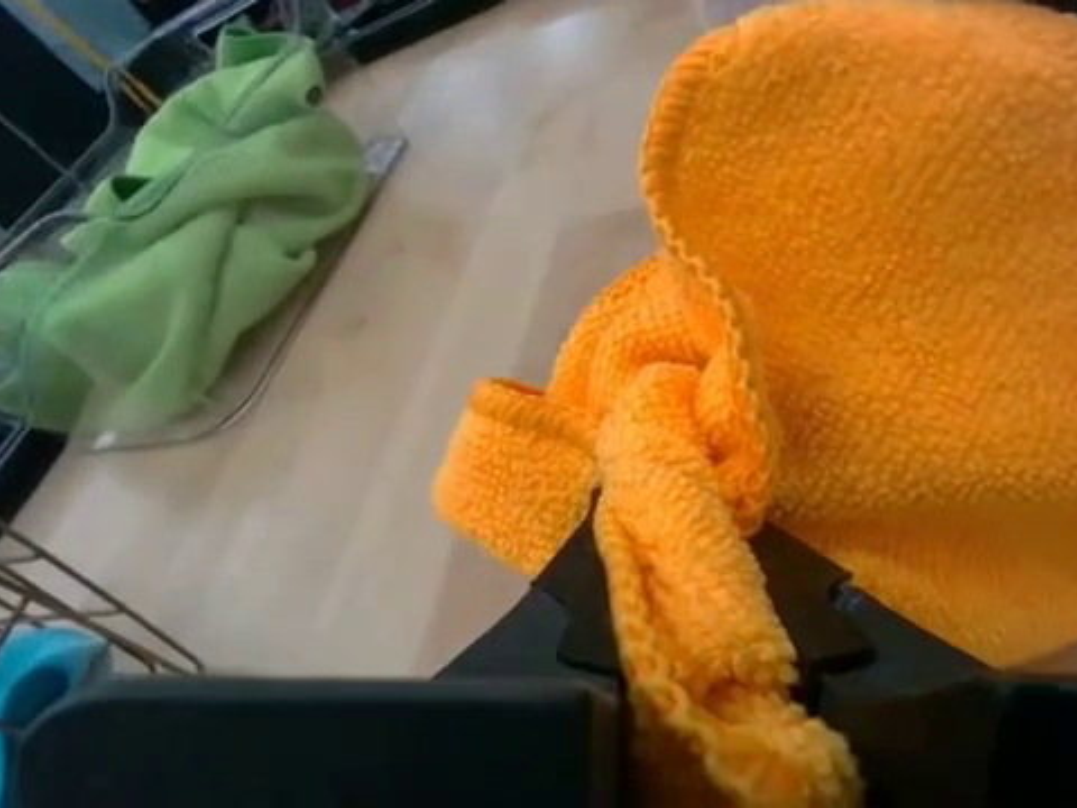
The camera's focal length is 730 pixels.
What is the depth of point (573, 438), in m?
0.11
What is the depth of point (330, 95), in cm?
40.4
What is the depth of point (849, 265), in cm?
10.0
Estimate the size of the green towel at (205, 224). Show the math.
True span ~ 21.3 cm
Opposite edges: (23, 417), (316, 108)
Span in pixels = sqrt((316 - 23)**2 + (417 - 108)**2) = 426 px
